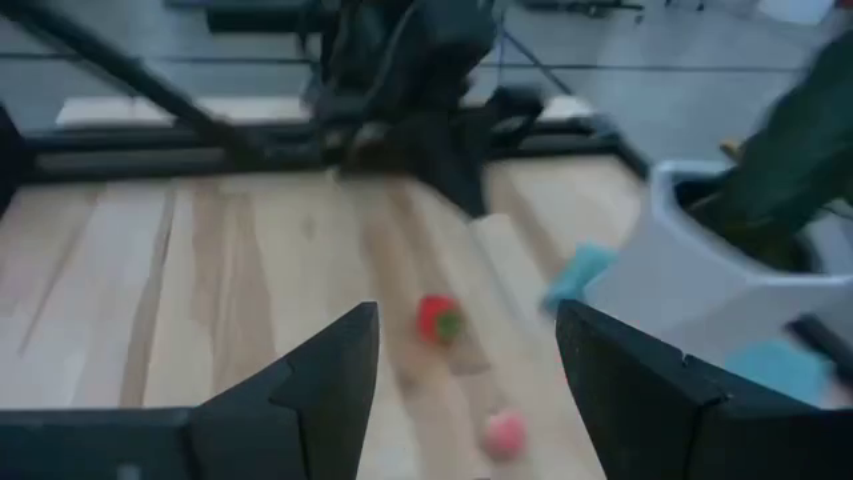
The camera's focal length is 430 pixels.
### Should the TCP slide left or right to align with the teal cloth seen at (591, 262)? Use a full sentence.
With the gripper as reference, the teal cloth seen at (591, 262) sits to the right.

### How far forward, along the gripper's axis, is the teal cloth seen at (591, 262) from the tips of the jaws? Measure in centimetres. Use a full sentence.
Ignoring sideways offset, the teal cloth seen at (591, 262) is ahead of the fingertips along the gripper's axis by 31.3 cm.

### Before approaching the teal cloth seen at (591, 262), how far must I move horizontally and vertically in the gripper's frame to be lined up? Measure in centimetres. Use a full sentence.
Aligning the claw with the teal cloth seen at (591, 262) in the end effector's frame takes 15.6 cm to the right and 11.8 cm down.

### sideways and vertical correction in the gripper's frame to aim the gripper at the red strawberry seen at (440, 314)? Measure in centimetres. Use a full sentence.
In the gripper's frame, pointing the fingers straight at the red strawberry seen at (440, 314) calls for a shift of 0.1 cm to the left and 12.0 cm down.

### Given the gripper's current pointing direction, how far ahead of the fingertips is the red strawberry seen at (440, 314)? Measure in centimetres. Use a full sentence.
Measured along the approach axis, the fingertips are short of the red strawberry seen at (440, 314) by 21.0 cm.

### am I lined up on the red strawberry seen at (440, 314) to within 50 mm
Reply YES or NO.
NO

